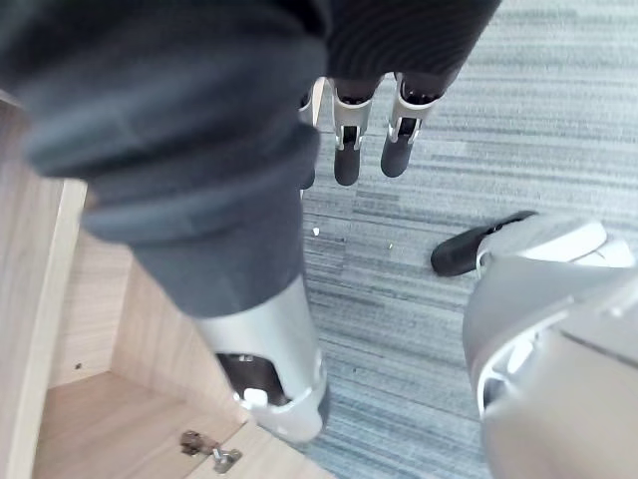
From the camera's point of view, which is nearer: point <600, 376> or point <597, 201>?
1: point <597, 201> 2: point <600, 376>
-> 2
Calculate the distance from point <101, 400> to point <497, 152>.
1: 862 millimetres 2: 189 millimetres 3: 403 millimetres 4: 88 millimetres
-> 1
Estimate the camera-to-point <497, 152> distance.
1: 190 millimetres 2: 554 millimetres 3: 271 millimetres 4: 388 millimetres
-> 2
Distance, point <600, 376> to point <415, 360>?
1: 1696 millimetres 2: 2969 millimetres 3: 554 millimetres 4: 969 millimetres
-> 3
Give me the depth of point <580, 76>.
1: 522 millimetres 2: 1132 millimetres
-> 1
